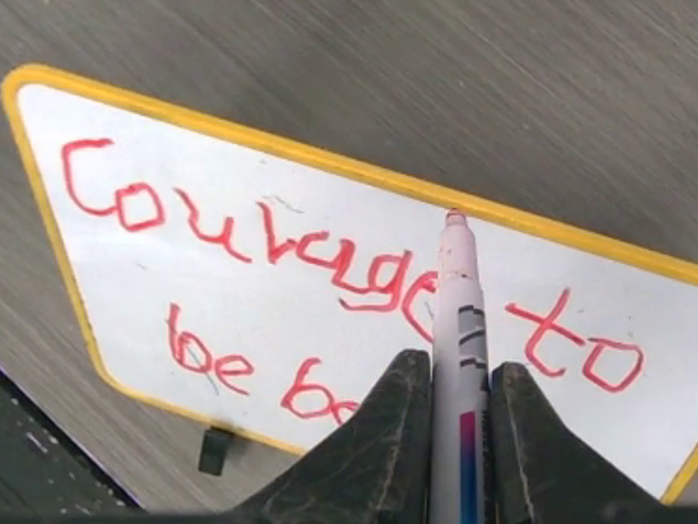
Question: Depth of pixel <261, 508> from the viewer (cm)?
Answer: ~8.4 centimetres

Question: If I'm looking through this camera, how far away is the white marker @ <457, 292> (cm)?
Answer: ~15.0 centimetres

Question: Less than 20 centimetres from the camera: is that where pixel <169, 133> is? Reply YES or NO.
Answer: NO

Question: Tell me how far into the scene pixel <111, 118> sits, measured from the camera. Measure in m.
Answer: ~0.312 metres

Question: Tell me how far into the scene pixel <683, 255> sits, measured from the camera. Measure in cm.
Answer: ~42.2 centimetres

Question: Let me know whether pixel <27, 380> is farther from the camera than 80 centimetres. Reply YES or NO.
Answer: NO

